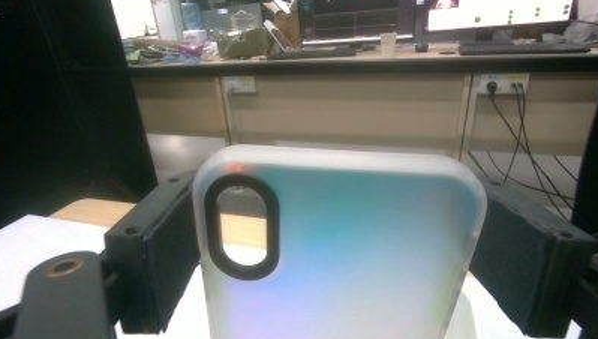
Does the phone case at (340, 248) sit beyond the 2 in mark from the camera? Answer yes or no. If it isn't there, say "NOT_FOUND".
yes
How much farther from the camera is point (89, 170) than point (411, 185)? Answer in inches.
53.1
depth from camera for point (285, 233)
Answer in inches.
3.2
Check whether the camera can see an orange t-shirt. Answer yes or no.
no
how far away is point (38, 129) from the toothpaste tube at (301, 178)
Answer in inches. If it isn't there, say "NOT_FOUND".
NOT_FOUND
